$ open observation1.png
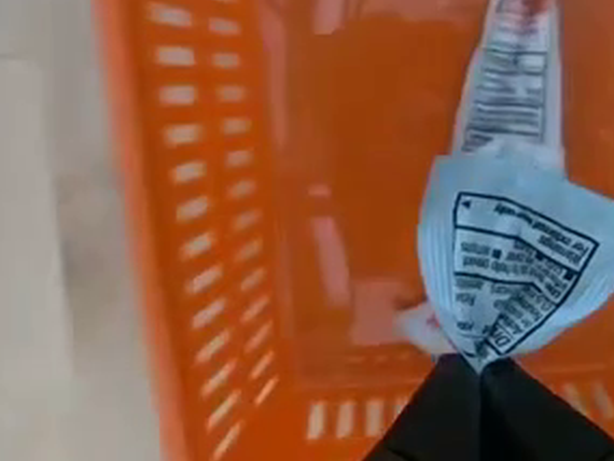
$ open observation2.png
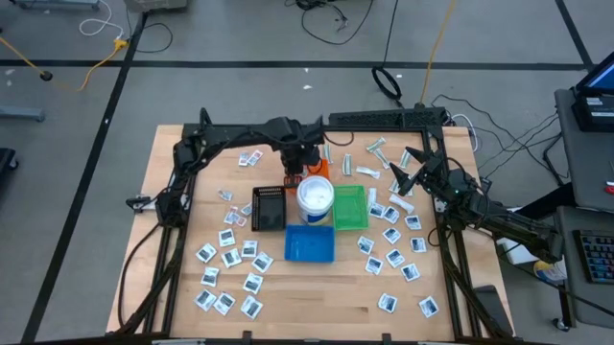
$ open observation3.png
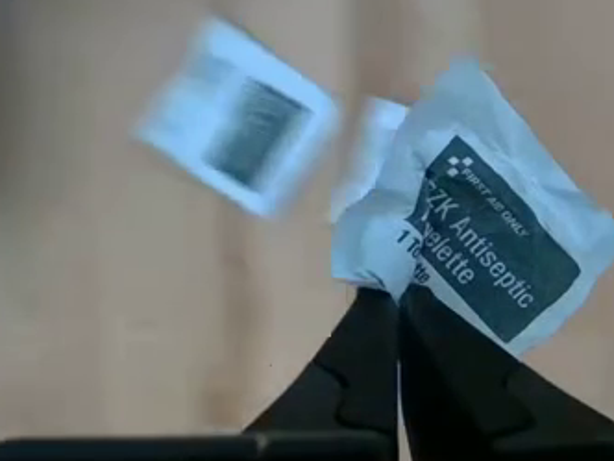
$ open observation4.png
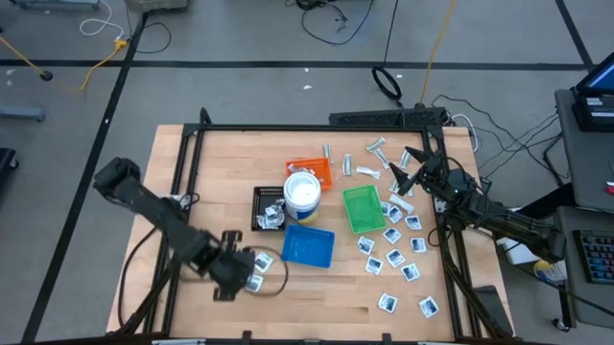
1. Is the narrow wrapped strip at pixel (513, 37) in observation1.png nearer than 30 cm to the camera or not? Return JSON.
{"value": true}
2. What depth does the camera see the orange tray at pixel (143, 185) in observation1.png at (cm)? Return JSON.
{"value_cm": 12.2}
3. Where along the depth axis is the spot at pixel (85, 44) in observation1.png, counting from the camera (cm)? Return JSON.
{"value_cm": 17.4}
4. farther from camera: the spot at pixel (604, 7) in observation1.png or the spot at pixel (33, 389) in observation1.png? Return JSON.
{"value": "spot at pixel (33, 389) in observation1.png"}
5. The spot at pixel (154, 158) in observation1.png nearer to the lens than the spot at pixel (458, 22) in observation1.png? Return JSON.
{"value": true}
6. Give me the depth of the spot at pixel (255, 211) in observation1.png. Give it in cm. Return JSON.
{"value_cm": 16.5}
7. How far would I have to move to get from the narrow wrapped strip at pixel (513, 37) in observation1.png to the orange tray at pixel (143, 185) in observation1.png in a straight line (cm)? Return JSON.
{"value_cm": 8.8}
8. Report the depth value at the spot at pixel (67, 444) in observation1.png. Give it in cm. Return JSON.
{"value_cm": 19.7}
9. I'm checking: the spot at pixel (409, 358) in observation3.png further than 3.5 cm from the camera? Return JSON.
{"value": true}
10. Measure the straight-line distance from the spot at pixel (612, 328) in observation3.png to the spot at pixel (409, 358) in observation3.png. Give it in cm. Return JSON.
{"value_cm": 17.2}
